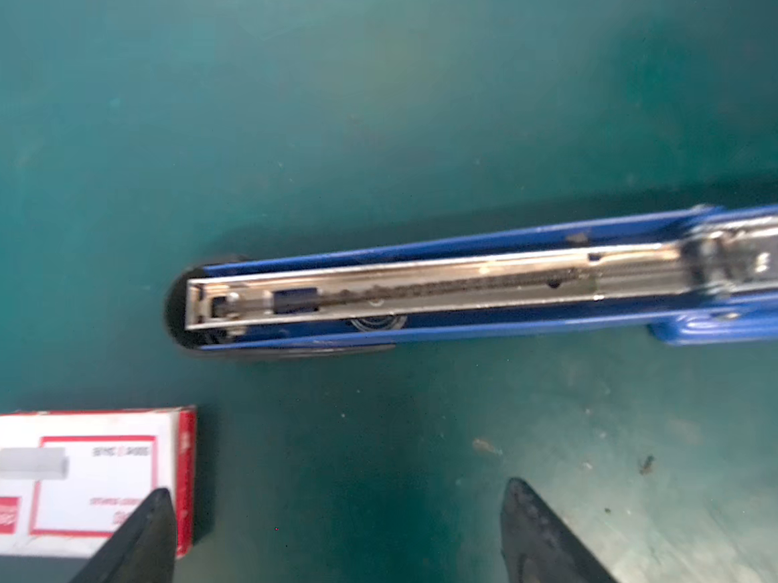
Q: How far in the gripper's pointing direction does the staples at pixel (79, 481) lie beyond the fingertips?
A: It's 1.2 inches.
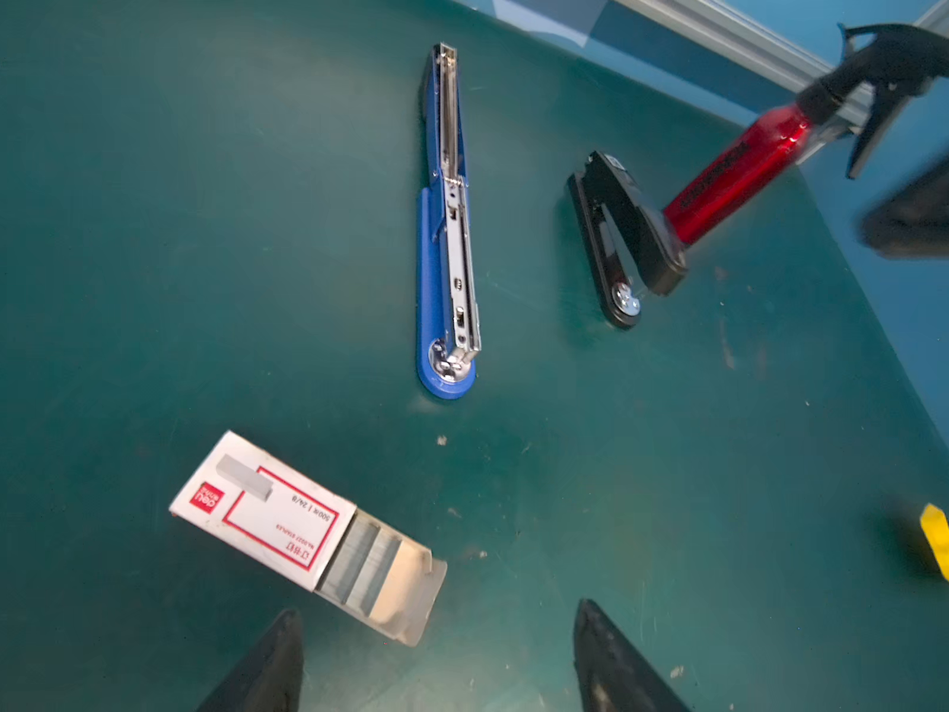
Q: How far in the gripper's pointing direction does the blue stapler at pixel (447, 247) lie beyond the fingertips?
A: It's 7.5 inches.
